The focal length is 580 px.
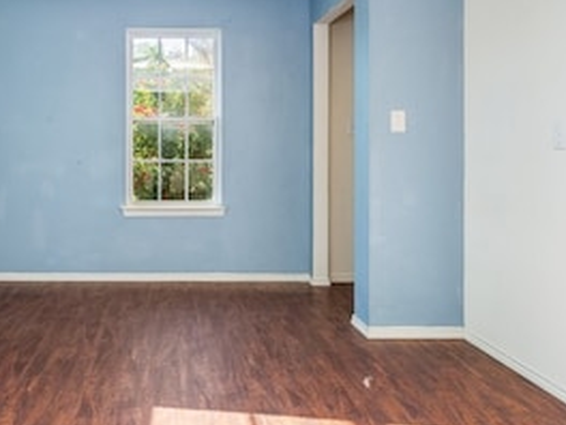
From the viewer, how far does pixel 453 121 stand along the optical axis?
389cm

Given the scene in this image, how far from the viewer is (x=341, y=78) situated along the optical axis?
5.27 meters

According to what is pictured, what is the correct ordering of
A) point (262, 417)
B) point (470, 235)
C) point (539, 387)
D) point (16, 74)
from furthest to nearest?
point (16, 74), point (470, 235), point (539, 387), point (262, 417)

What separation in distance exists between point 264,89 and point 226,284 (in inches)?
69.4

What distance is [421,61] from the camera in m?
3.80

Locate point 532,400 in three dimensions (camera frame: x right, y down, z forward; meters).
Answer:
(1.12, 0.86, 3.16)

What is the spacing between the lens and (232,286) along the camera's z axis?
16.7ft

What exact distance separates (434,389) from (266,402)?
0.86 meters

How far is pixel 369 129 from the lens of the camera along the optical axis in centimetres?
381

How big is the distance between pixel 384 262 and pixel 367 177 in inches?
21.6

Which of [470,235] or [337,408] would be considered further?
[470,235]

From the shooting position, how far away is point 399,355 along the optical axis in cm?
366

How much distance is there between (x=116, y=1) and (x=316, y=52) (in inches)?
71.5

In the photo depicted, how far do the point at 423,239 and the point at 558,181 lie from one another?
1005 mm

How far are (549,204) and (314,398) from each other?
1.49 meters

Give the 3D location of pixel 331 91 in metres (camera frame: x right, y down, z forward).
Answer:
(0.39, -1.11, 5.26)

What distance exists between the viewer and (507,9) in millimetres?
3388

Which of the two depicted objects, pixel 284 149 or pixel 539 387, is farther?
pixel 284 149

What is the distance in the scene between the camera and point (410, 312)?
3980mm

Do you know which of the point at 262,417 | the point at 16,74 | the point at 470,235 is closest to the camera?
the point at 262,417

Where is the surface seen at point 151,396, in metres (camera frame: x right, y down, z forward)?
(-0.66, 0.88, 2.84)

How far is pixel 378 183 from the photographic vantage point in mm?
3845

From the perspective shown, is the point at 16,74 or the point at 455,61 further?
the point at 16,74
